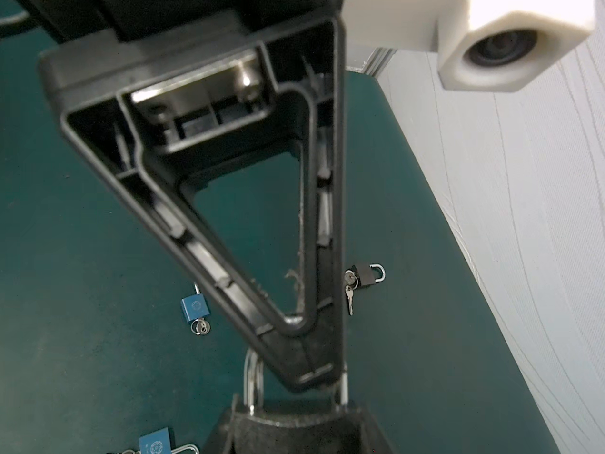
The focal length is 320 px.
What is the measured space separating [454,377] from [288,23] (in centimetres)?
52.7

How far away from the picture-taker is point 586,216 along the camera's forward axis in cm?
47.5

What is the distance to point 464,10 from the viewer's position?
90 millimetres

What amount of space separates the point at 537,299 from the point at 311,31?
62.3 cm

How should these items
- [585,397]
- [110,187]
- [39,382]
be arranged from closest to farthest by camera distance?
[110,187], [39,382], [585,397]

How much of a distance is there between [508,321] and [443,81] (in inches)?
23.41

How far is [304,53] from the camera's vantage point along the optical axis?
0.069m

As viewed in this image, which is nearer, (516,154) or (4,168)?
(4,168)

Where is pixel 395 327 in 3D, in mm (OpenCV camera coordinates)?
(137, 138, 468)

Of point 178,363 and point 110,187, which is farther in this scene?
point 178,363

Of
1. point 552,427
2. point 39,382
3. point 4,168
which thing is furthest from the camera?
point 552,427

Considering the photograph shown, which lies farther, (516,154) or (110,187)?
(516,154)

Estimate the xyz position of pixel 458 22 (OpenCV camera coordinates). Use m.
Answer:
(0.044, -0.054, 0.094)

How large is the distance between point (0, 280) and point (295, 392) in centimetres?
34.9

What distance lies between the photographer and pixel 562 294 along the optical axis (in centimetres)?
50.2

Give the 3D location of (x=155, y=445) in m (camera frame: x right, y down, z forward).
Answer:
(-0.129, 0.180, 0.273)

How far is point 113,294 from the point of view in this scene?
1.065 ft

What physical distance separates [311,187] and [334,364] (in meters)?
0.040

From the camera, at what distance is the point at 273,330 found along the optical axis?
0.076m

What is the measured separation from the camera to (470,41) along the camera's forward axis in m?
0.095

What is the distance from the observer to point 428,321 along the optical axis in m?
0.501

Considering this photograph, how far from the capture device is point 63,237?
329mm

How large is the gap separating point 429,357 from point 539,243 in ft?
0.841
